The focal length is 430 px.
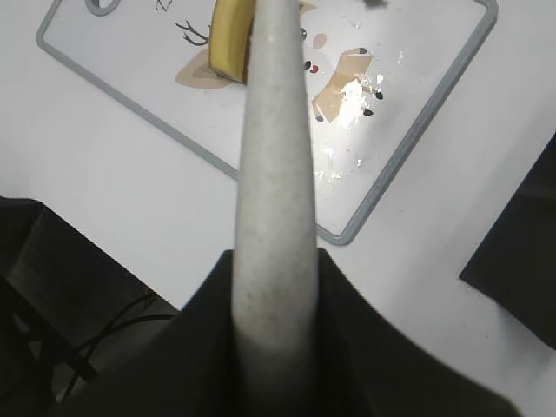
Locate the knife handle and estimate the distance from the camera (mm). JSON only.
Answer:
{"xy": [275, 173], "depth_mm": 90}

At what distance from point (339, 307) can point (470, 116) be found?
28.5 centimetres

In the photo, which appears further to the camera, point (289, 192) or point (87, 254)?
point (87, 254)

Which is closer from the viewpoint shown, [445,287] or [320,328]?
[320,328]

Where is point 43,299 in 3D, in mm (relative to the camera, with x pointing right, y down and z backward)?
(-666, 301, -1210)

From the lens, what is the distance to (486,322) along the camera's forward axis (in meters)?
0.318

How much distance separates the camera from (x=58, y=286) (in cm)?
119.5

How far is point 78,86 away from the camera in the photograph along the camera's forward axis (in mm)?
416

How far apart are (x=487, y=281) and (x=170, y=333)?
0.971 feet

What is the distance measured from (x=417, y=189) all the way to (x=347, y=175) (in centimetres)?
5.5

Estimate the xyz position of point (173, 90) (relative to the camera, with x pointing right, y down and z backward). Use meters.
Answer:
(-0.096, -0.091, -0.385)

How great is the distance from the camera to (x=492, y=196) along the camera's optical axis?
0.319 metres

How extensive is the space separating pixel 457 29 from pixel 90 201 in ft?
1.153

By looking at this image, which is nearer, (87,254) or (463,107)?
(463,107)

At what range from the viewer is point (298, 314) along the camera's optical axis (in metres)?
0.088

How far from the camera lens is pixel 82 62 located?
0.413 m

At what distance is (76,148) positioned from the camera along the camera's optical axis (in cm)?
41.6

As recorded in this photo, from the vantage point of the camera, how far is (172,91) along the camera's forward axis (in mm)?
385
